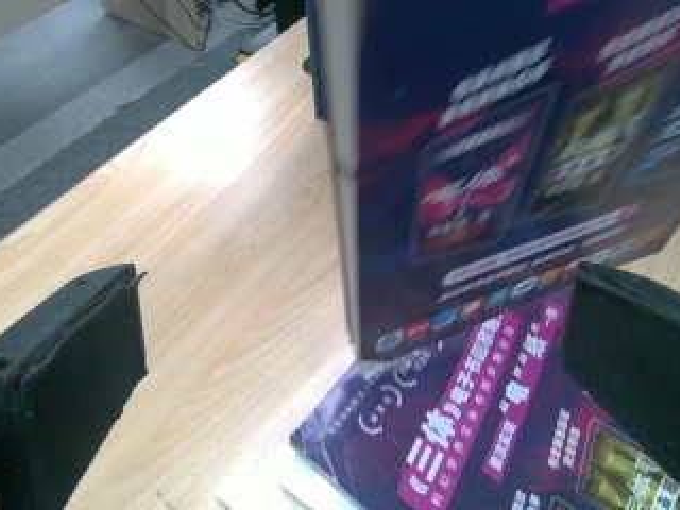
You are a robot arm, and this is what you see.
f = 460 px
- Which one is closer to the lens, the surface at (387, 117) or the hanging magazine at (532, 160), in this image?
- Looks like the surface at (387, 117).
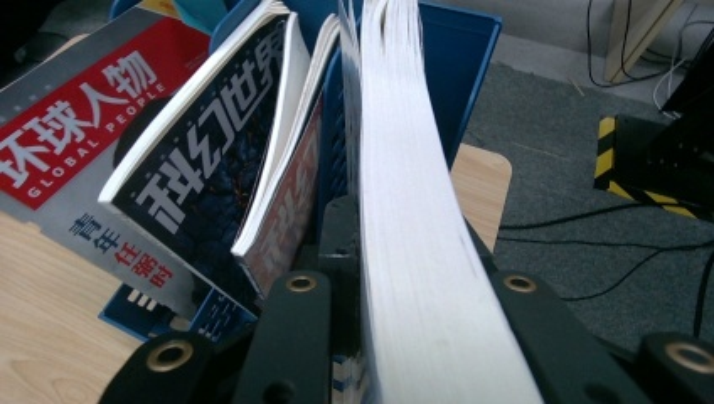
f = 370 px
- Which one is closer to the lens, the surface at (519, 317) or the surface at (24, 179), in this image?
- Looks like the surface at (519, 317).
